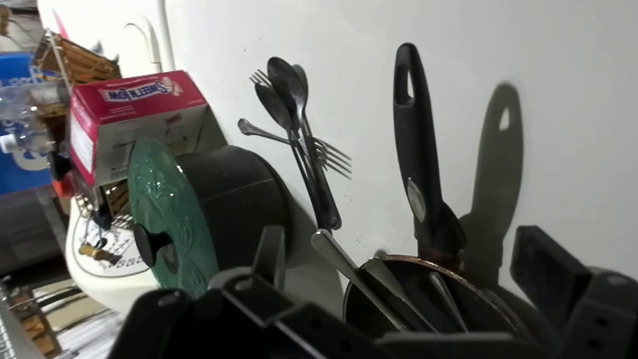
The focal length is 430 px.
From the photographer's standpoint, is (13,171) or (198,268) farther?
(13,171)

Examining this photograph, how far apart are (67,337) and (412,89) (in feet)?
4.026

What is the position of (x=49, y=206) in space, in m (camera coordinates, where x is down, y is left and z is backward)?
(0.082, 0.814, -1.294)

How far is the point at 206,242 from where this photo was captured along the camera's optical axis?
424mm

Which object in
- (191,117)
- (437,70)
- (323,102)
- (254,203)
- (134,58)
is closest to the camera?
(437,70)

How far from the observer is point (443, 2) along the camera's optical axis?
30.7 cm

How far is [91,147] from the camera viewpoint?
1.712 ft

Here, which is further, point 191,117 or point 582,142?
point 191,117

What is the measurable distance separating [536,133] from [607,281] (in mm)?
187

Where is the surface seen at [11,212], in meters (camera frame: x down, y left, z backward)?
(0.096, 0.894, -1.244)

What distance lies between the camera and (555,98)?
0.877ft

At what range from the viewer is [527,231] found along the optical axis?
5.97 inches

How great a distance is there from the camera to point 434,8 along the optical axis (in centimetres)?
31.3

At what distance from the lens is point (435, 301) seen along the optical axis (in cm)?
35.7

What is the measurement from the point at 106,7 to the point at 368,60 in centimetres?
61.8

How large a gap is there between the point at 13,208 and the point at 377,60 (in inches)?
51.27

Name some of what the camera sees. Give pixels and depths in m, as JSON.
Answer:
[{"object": "handle", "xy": [418, 134], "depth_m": 0.277}]

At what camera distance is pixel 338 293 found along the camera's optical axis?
48.8 centimetres
